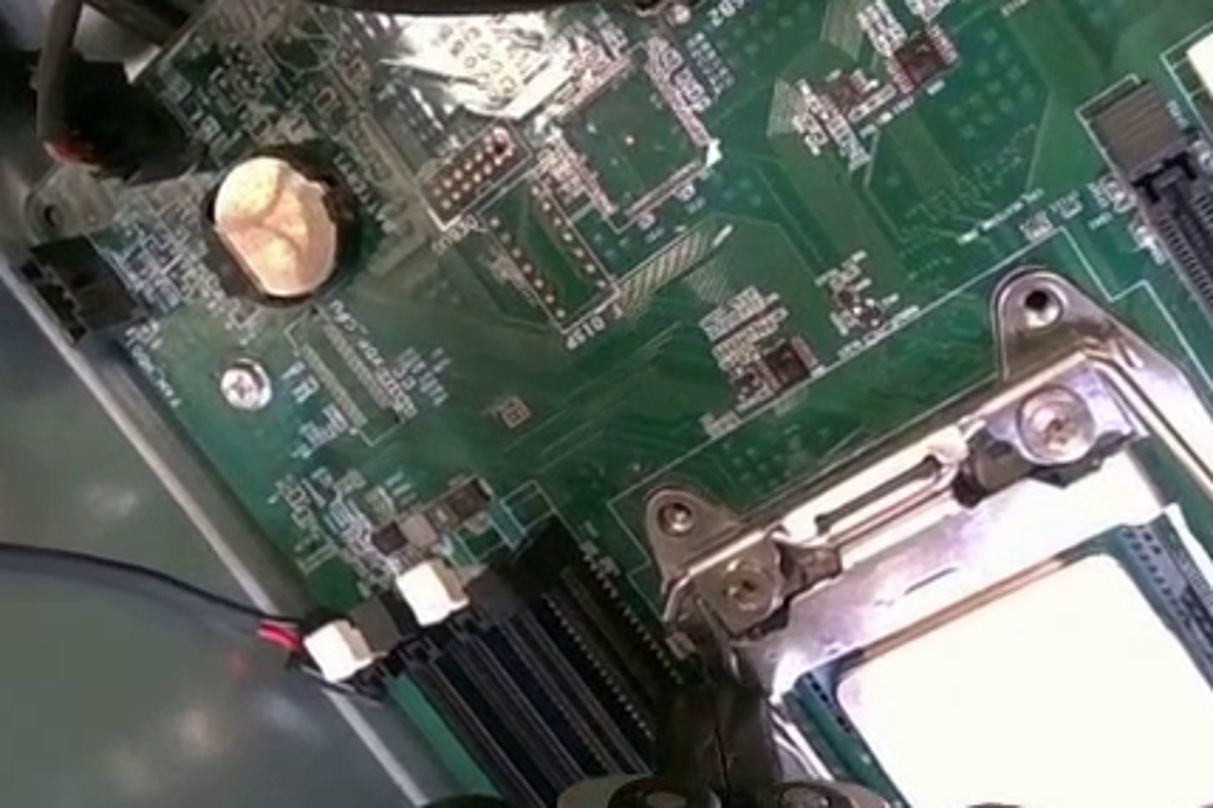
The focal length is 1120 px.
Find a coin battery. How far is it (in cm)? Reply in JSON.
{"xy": [272, 224], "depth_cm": 15.7}
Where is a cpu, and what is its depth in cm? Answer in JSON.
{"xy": [1047, 699], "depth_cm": 14.5}
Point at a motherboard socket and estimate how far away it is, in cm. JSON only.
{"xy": [1008, 476], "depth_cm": 14.0}
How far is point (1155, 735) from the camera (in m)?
0.142
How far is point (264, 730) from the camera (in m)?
0.168
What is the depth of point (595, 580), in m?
0.167
